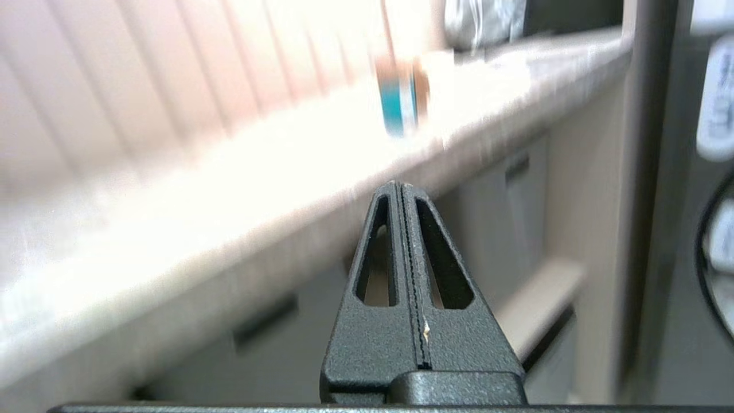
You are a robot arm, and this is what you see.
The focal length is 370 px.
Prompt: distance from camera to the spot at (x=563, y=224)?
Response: Looks like 720 millimetres.

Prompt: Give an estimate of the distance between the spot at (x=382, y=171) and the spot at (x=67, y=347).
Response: Around 200 millimetres.

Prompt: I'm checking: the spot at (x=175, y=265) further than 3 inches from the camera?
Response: Yep

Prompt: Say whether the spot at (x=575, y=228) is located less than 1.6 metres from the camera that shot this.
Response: Yep

